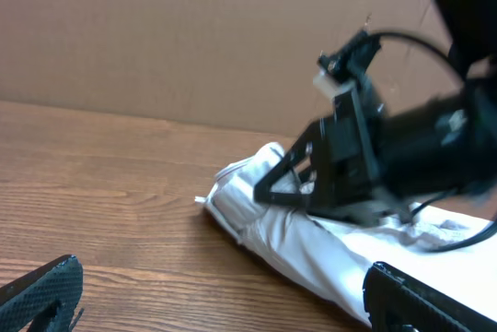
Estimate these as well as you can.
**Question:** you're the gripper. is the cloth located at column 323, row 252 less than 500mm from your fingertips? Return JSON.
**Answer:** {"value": true}

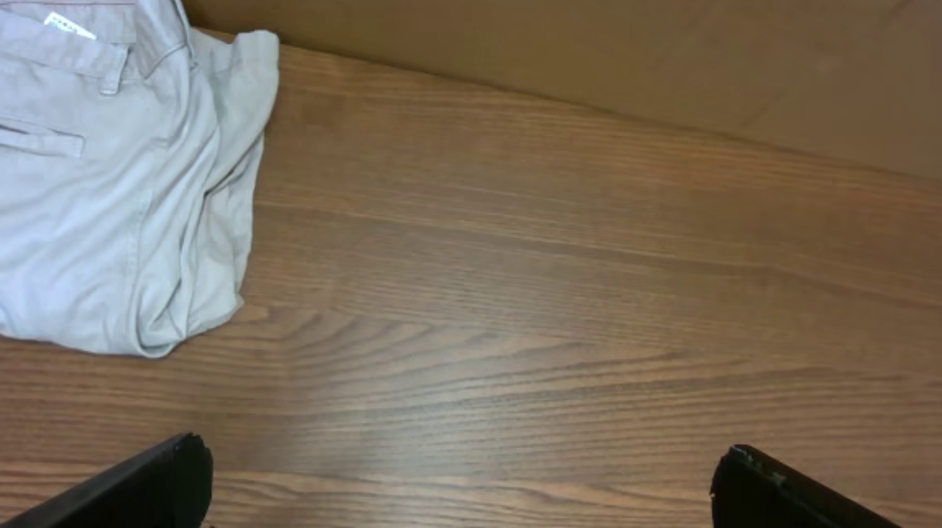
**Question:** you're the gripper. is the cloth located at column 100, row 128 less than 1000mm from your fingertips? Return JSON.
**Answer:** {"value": true}

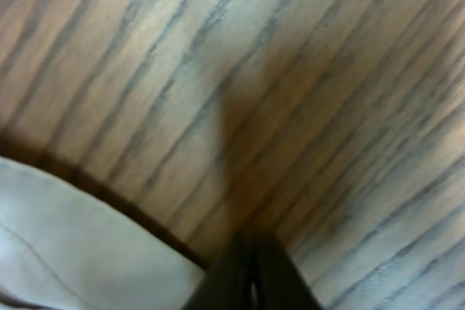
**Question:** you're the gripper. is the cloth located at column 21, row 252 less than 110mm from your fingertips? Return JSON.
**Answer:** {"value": true}

